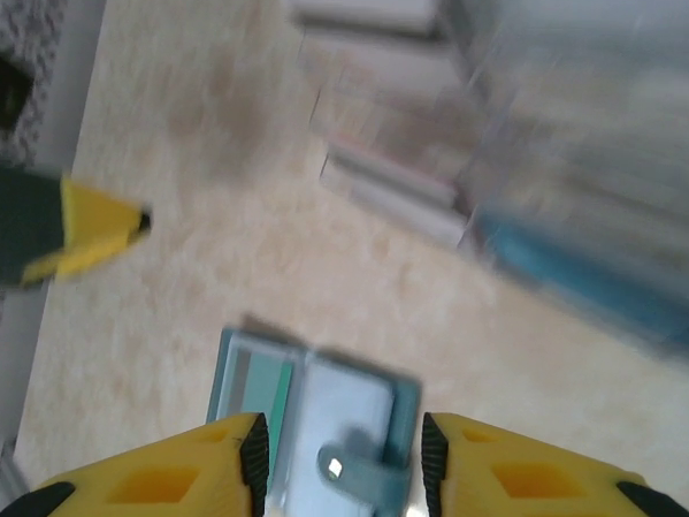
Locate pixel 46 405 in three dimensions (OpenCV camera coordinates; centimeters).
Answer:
(-38.7, 19.1, 57.8)

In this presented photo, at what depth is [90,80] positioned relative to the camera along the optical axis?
689 millimetres

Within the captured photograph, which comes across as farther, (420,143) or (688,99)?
(420,143)

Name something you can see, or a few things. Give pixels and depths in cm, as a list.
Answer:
- card holder [331, 427]: 25.2 cm

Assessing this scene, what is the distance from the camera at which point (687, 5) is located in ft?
0.593

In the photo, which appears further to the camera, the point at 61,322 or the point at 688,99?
the point at 61,322

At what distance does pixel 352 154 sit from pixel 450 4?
89mm

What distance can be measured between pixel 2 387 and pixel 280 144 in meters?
0.614

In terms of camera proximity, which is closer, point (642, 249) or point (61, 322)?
point (642, 249)

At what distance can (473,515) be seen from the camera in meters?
0.061

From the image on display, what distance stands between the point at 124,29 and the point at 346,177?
1.637 ft

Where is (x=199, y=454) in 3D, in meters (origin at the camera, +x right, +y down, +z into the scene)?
(-0.023, 0.031, 0.071)

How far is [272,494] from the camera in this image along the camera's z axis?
27.5cm

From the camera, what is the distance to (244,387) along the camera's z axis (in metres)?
0.304

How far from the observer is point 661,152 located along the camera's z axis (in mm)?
178

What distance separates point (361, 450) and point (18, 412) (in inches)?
26.61

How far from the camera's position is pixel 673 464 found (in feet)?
0.535

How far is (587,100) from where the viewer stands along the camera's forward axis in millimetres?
200
